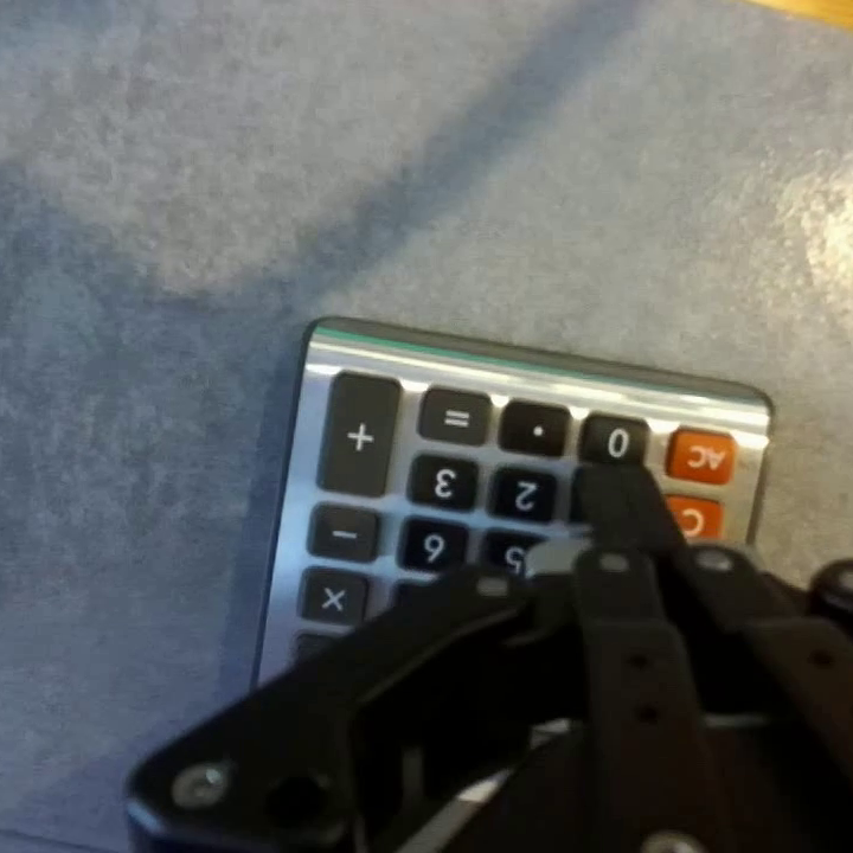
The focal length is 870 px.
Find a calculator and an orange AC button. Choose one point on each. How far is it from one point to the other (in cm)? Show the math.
Calculator: at (453, 428), depth ≈ 18.2 cm
Orange AC button: at (700, 460), depth ≈ 18.5 cm
Offset across the image ≈ 5.3 cm
Depth offset = 18.5 − 18.2 = 0.3 cm
Distance = √(offset across the image² + depth offset²) = √(5.3² + 0.3²) = 5.3 cm
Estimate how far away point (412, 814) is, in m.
0.11
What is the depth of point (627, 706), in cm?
8.9
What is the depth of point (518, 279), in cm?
19.1
